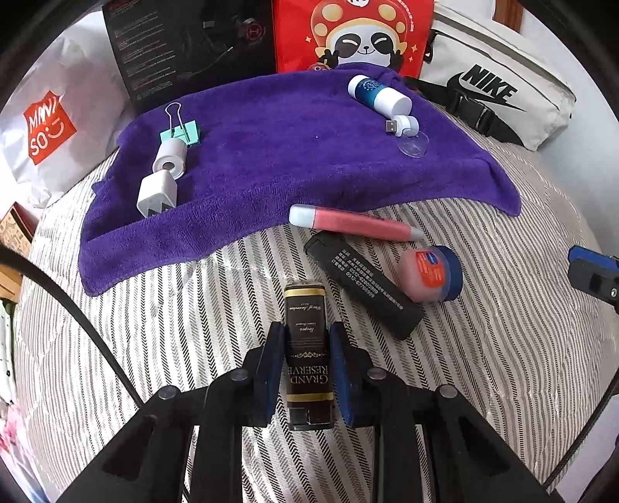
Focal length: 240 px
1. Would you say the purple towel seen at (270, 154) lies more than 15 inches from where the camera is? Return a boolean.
False
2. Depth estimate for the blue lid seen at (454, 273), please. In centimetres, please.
The camera is 11.7 centimetres from the blue lid seen at (454, 273).
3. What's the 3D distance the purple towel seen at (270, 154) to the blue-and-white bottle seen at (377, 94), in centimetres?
Roughly 14.1 centimetres in a straight line.
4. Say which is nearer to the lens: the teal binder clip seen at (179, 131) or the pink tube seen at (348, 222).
The pink tube is in front.
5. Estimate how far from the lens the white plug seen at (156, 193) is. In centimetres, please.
Estimated at 13.8 centimetres.
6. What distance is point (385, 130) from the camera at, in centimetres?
Estimated at 20.6 centimetres.
